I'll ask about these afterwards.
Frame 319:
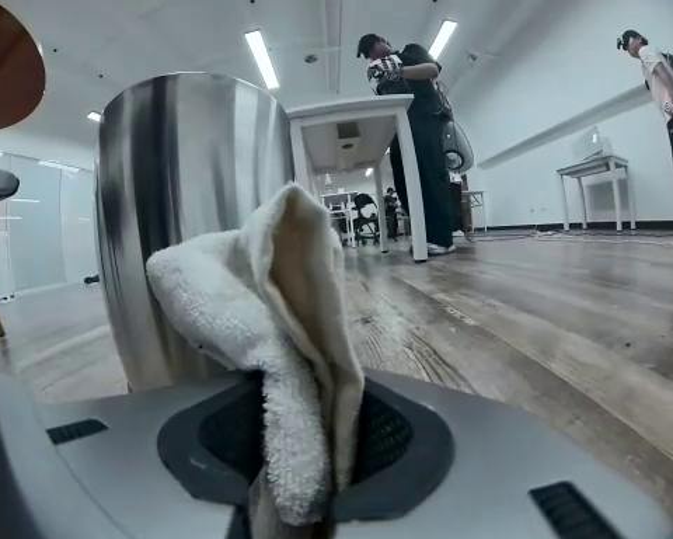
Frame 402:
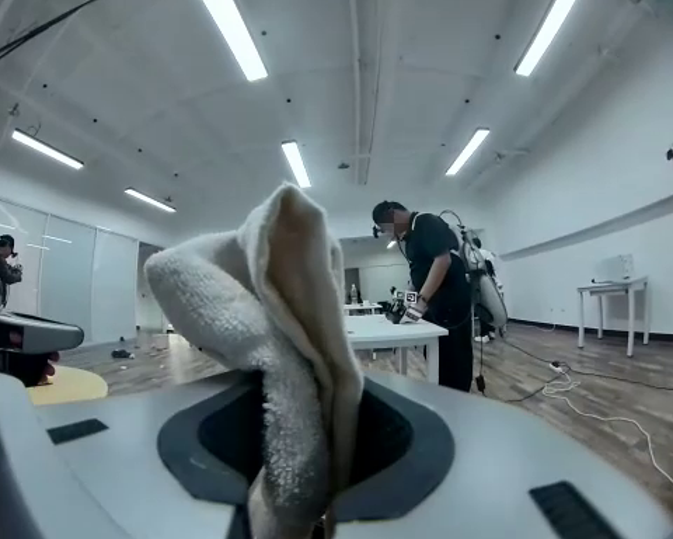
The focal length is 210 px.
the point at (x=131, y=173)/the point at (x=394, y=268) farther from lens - The point at (x=394, y=268)
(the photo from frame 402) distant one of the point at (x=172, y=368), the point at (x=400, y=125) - The point at (x=400, y=125)
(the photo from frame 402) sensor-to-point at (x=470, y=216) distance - 4.55 m
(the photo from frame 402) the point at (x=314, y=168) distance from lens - 4.23 m
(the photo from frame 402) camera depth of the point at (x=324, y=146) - 3.54 m
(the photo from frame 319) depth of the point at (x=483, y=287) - 0.46 m
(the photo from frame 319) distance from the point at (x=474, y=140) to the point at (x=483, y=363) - 5.53 m
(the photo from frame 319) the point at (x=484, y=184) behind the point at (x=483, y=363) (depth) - 3.97 m
